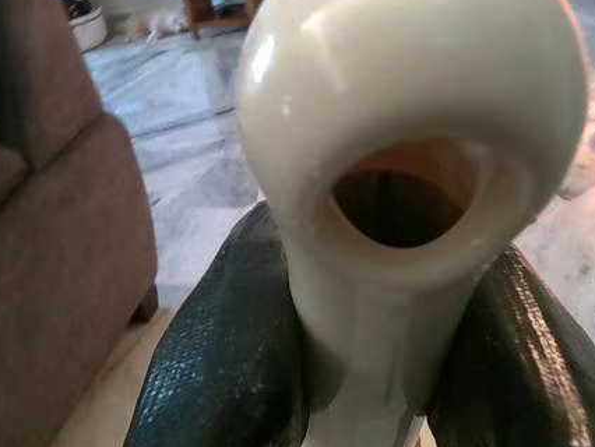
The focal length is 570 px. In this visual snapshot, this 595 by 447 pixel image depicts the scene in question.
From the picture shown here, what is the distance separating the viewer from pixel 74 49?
2.929 ft

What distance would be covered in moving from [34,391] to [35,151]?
34.6cm

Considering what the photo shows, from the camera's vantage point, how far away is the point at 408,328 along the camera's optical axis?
62mm

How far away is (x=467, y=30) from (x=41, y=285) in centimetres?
88.2

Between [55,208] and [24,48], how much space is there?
235mm

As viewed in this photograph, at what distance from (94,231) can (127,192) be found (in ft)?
0.357

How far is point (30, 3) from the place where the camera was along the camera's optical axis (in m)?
0.814

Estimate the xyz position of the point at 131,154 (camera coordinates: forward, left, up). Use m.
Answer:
(1.012, 0.292, 0.123)

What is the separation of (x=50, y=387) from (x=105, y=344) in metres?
0.151

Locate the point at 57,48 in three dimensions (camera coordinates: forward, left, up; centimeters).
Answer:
(85.6, 36.2, 26.6)

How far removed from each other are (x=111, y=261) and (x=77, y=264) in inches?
3.66

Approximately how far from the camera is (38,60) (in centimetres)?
82.9

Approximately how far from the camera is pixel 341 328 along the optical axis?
6.3 cm

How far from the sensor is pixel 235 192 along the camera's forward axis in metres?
1.567

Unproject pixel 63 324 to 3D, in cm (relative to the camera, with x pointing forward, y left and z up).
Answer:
(88.9, 35.4, -15.2)

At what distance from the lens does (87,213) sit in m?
0.910

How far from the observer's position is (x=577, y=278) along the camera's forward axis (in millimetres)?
1117

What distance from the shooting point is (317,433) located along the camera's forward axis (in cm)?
8.7
